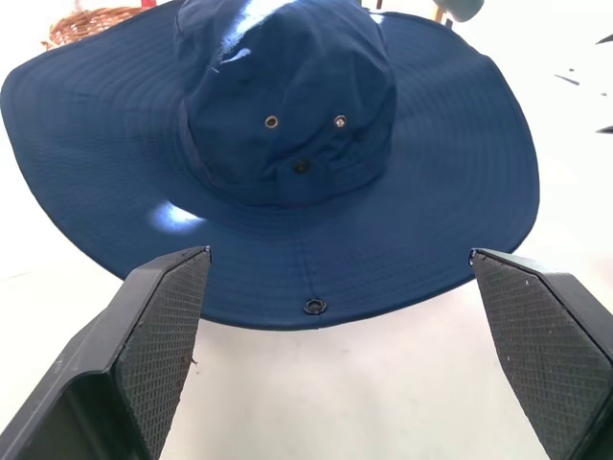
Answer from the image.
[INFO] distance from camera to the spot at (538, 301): 8 cm
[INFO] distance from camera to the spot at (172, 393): 8 cm
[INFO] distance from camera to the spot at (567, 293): 7 cm
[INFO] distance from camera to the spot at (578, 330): 6 cm
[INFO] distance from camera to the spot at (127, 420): 6 cm
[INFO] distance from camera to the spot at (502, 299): 9 cm
